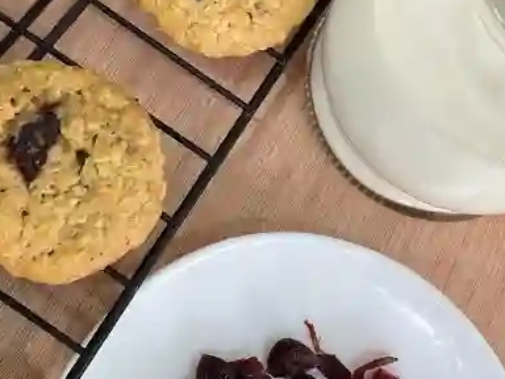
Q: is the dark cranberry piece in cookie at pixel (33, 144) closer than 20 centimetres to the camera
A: no
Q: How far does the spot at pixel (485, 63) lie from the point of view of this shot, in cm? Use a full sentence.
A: In camera coordinates, the spot at pixel (485, 63) has a depth of 43.5 centimetres.
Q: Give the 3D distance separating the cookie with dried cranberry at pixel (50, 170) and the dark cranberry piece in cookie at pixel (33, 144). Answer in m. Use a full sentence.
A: The cookie with dried cranberry at pixel (50, 170) and the dark cranberry piece in cookie at pixel (33, 144) sit about 0.008 metres from each other.
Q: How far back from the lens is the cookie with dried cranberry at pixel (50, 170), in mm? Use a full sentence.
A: The distance from the camera to the cookie with dried cranberry at pixel (50, 170) is 447 millimetres.
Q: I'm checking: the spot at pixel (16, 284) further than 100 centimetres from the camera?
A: no
